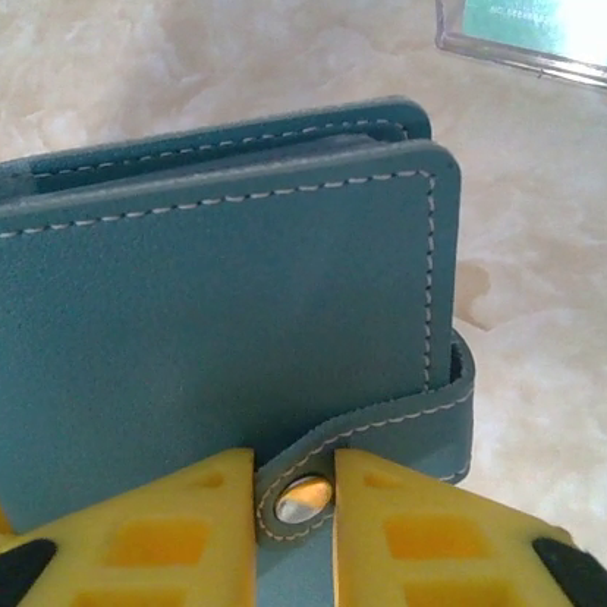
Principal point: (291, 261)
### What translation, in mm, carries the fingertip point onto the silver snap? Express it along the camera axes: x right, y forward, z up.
[1, -8, 0]

